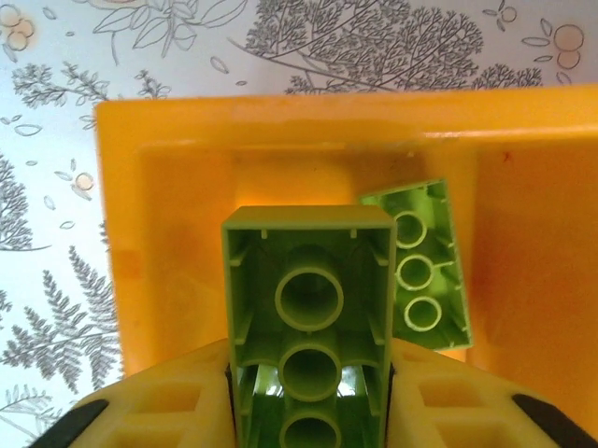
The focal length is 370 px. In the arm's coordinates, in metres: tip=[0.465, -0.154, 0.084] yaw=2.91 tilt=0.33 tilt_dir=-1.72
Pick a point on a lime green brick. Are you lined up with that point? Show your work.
Lime green brick: at (308, 281)
Where the gripper would land: (309, 357)
Error right in the image ≈ 0.000 m
Error up in the image ≈ 0.021 m
Image right, in the arm's axes = (cos(yaw), sin(yaw)) = (cos(2.91), sin(2.91)) = (-0.973, 0.230)
Image up, in the arm's axes = (-sin(yaw), cos(yaw)) = (-0.230, -0.973)
Move = error right × image right + error up × image up = 0.000 × (-0.973, 0.230) + 0.021 × (-0.230, -0.973) = (-0.005, -0.020) m
Target = tip + move = (0.465, -0.154) + (-0.005, -0.020) = (0.460, -0.174) m
Distance to move = √((-0.005)² + (-0.020)²) = 0.021 m
Lined up (within 0.02 m)? 0.021 ≥ 0.02, so no
